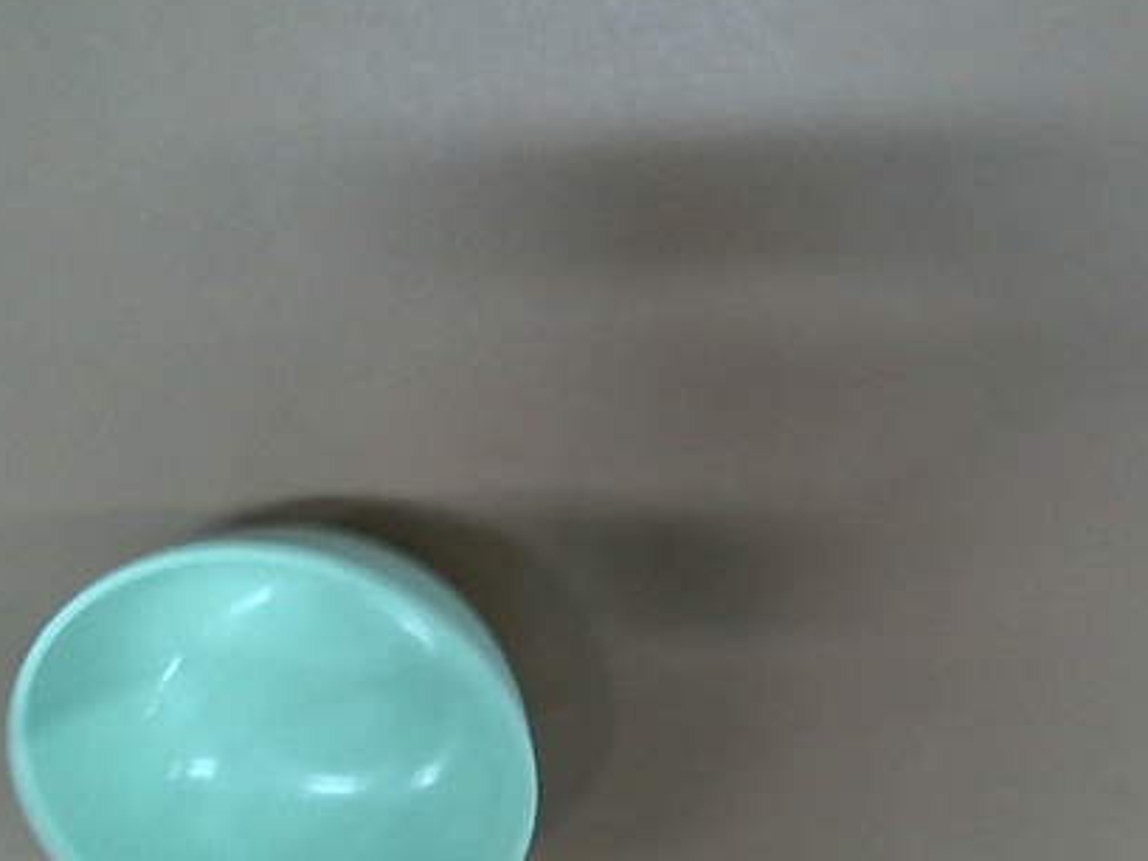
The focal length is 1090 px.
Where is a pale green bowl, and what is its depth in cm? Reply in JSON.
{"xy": [268, 721], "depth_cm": 33.3}
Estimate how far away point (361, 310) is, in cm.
28.5
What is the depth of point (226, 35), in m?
0.257
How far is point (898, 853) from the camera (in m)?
0.360
